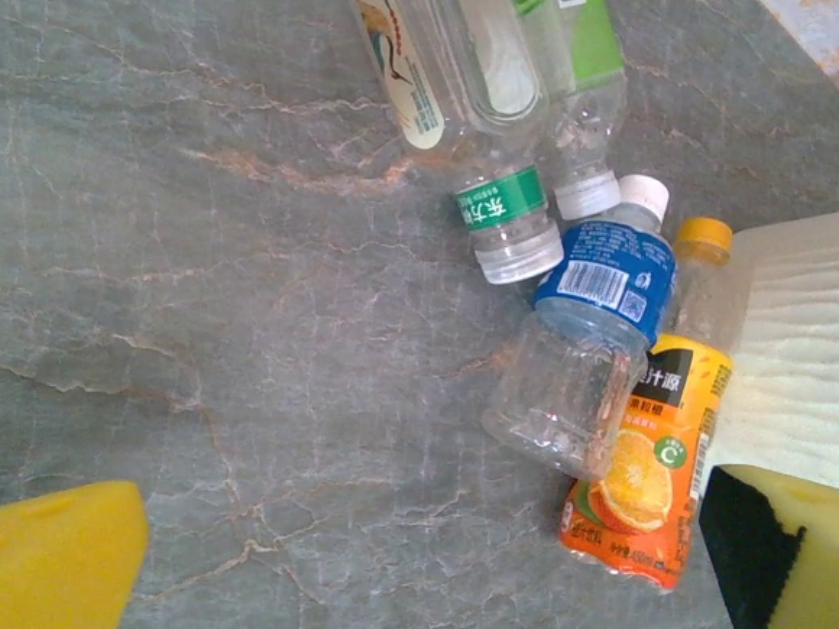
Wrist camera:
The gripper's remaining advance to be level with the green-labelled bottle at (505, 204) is 17.7 cm.
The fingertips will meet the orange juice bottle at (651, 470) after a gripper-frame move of 11.5 cm to the right, 13.5 cm down and 14.7 cm forward.
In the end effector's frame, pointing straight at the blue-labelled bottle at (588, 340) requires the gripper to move down.
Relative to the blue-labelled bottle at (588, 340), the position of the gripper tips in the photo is lower.
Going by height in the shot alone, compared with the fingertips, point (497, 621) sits lower.
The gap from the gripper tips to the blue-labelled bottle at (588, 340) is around 18.7 cm.
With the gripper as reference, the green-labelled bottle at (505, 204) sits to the right.
